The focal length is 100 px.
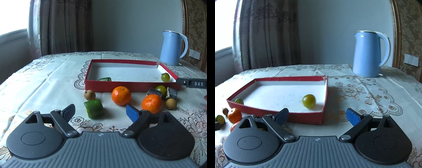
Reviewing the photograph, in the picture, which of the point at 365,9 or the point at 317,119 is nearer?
the point at 317,119

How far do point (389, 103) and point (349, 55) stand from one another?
966 mm

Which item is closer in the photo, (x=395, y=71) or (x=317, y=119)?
(x=317, y=119)

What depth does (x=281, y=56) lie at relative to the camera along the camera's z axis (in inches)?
44.64

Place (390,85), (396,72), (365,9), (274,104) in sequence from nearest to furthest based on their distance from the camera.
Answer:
1. (274,104)
2. (390,85)
3. (396,72)
4. (365,9)

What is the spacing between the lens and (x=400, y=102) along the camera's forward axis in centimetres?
22.4

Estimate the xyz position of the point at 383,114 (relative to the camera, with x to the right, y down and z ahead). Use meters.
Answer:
(0.160, 0.070, 0.190)

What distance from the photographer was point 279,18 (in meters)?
0.96

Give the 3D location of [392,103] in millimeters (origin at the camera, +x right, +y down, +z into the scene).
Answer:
(228, 52, 227)

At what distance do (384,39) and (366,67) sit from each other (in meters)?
0.17

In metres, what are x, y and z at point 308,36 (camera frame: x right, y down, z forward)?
(-0.126, -0.681, 1.196)

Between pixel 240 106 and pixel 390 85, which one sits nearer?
pixel 240 106

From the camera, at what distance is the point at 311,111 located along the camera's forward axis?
22.7cm

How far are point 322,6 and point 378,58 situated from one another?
1.10 metres

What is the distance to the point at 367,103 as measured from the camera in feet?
0.80

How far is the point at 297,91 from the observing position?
32.2 cm

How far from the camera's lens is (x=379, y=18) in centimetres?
71.0

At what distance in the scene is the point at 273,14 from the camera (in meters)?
0.79

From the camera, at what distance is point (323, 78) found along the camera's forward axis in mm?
342

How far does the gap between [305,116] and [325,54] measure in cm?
113.0

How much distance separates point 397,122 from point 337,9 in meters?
1.28

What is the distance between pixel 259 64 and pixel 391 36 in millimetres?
1346

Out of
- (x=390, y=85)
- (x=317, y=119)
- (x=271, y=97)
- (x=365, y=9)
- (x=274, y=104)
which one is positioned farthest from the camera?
(x=365, y=9)
